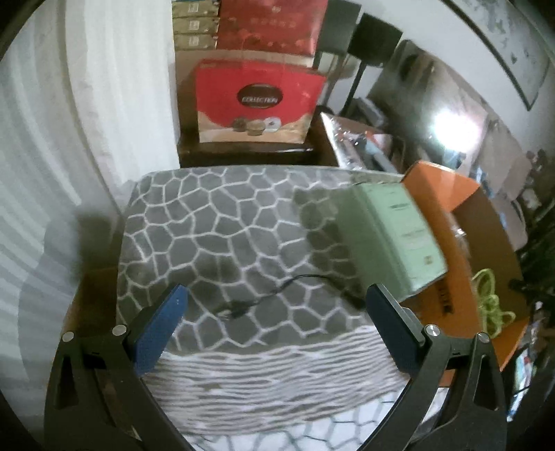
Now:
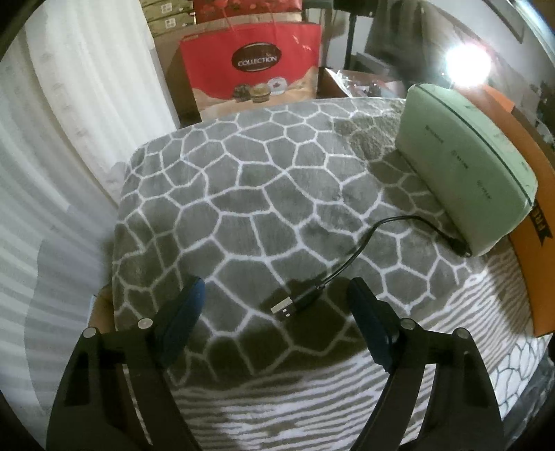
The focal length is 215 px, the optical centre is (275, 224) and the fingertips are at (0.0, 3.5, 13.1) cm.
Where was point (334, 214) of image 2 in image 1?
[270, 265]
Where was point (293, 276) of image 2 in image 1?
[234, 298]
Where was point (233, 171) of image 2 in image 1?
[212, 219]
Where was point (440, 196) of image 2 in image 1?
[355, 265]
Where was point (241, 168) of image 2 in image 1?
[218, 219]
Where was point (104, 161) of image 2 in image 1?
[118, 178]
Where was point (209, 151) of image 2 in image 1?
[199, 198]
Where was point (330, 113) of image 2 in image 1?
[294, 182]
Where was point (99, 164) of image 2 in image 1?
[113, 180]
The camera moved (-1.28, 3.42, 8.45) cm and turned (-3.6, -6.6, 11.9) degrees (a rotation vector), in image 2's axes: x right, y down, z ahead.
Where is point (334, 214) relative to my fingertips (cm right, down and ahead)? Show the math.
Match in image 1: (270, 265)
Lens distortion: small
With the camera's turn undone = (270, 265) rotated by (3.6, 6.6, -11.9) degrees = (302, 249)
Parallax in y = 249 - 214 = 35 px
Pixels from centre = 249 - 224 = 25 px
Depth = (focal length * move down - pixels from centre * move ahead) / parallax = (215 * 3.42 - 25 * 8.45) / 35 = (735.3 - 211.25) / 35 = 524.05 / 35 = 15.0 cm
Right of the camera ~ 4.3 cm
Down from the camera ~ -0.7 cm
Offset = (right, down, depth) - fingertips = (4.3, -0.7, 15.0) - (0.0, 3.5, 13.1) = (4.3, -4.2, 1.9) cm
Would closing now pinch that exact spot? no
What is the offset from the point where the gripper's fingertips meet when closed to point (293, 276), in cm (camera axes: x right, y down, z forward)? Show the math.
Match in image 1: (234, 298)
Lens distortion: too large to triangulate
Depth ~ 12.4 cm
Right of the camera = (x - centre x) * depth / focal length = (293 - 275) * 12.4 / 215 = 1.0 cm
Down from the camera = (y - centre y) * depth / focal length = (276 - 224) * 12.4 / 215 = 3.0 cm
Offset = (right, down, depth) - fingertips = (1.0, 3.0, 12.4) - (0.0, 3.5, 13.1) = (1.0, -0.5, -0.7) cm
Would closing now pinch that exact spot? yes
